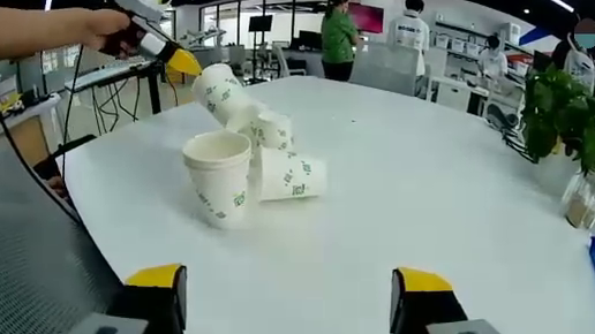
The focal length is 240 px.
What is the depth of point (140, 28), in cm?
25.6
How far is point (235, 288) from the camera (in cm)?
19.1
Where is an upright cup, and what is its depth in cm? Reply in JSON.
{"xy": [220, 174], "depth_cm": 23.3}
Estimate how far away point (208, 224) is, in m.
0.267
